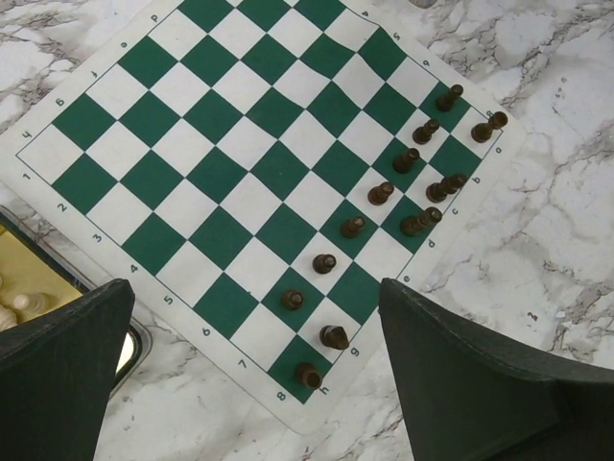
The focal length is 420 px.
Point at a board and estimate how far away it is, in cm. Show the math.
Position in the image: (200, 154)
Edge pixels: (119, 33), (415, 284)
Apparent size = √((415 - 119)² + (284 - 33)²) = 388 px
Real size ≈ 32.8 cm
Distance from the camera = focal length × real size / apparent size = 420 × 32.8 / 388 = 35.5 cm
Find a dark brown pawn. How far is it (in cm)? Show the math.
Position in the image: (421, 136)
Edge pixels: (415, 142), (437, 120)
Apparent size = √((437 - 415)² + (142 - 120)²) = 31 px
Real size ≈ 2.6 cm
Distance from the camera = focal length × real size / apparent size = 420 × 2.6 / 31 = 35.2 cm
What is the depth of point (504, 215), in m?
0.361
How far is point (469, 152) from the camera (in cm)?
36.8
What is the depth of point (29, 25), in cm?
34.9
